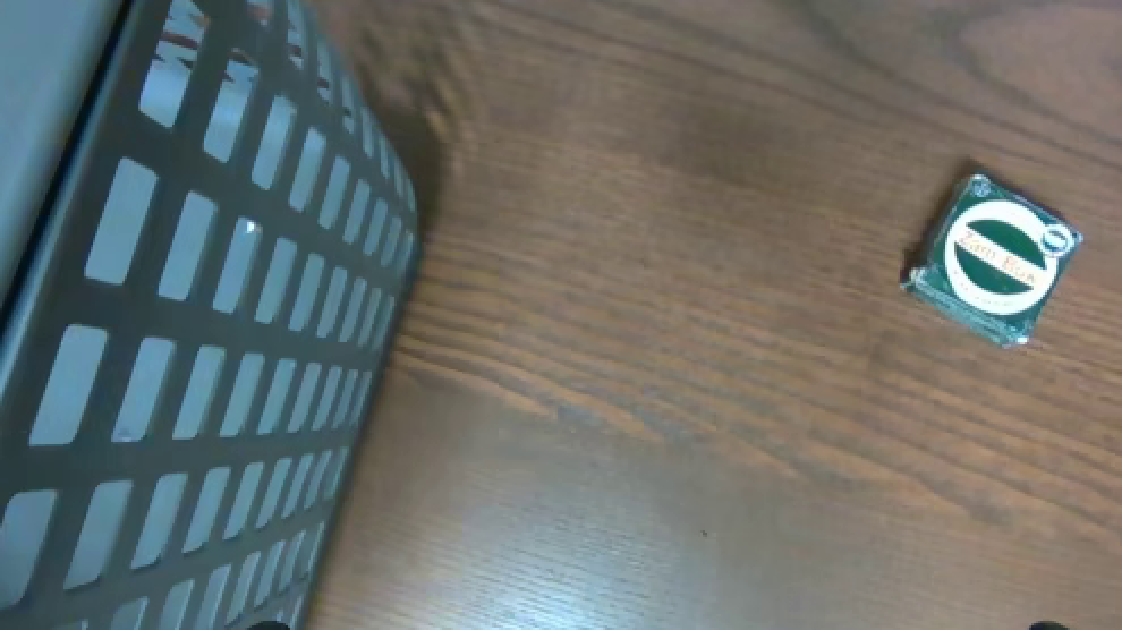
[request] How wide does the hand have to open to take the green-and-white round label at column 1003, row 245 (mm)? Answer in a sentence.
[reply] The span of the green-and-white round label at column 1003, row 245 from edge to edge is 56 mm.
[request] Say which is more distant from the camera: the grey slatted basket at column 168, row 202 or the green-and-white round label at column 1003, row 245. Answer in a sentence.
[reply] Of the grey slatted basket at column 168, row 202 and the green-and-white round label at column 1003, row 245, the one farther from the camera is the green-and-white round label.
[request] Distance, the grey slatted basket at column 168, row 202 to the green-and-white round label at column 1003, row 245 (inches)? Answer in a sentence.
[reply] Between the grey slatted basket at column 168, row 202 and the green-and-white round label at column 1003, row 245, the distance is 13.5 in.
